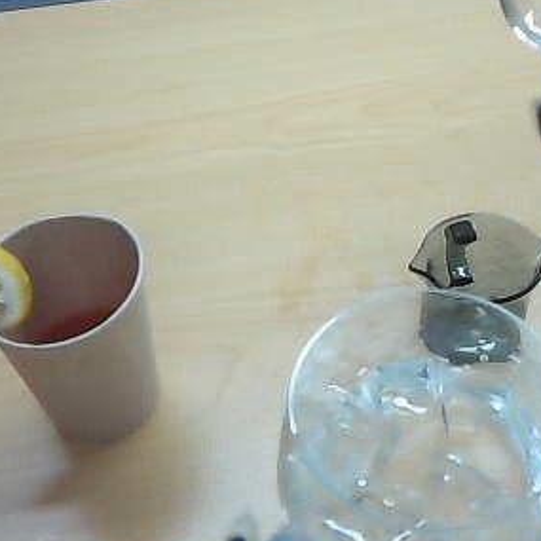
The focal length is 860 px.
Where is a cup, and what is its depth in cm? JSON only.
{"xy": [80, 350], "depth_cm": 35.1}
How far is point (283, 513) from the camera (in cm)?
38.9
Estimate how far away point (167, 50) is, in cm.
65.5
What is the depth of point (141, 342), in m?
0.386
